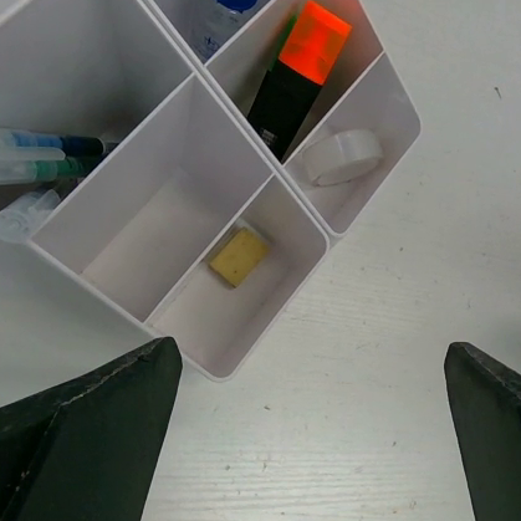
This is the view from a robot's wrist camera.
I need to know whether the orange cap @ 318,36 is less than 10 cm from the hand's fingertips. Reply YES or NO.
NO
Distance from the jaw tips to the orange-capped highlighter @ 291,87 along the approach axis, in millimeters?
166 mm
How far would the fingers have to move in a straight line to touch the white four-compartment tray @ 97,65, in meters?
0.173 m
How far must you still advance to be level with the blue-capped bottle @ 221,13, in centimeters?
16.7 cm
